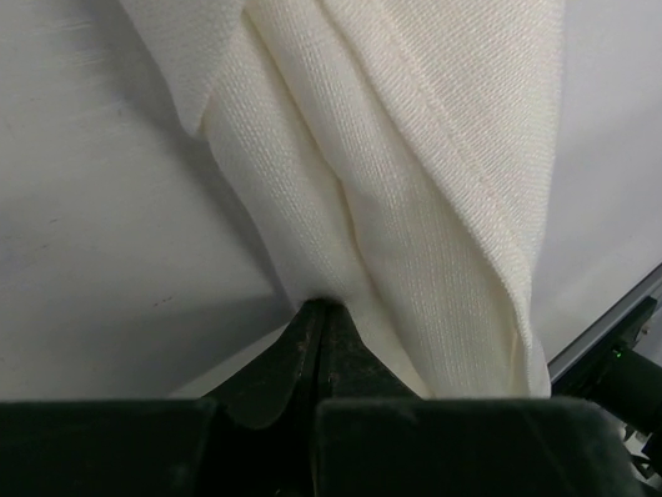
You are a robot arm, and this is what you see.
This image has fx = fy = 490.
distance from camera to the napkin at x=416, y=139 (centimeters)	10.1
point x=407, y=190 range from camera (centimeters)	10.7
measured depth of point x=344, y=317 (centimeters)	12.6
point x=89, y=26 camera depth (centimeters)	8.4
point x=297, y=364 distance from lens (centimeters)	9.4
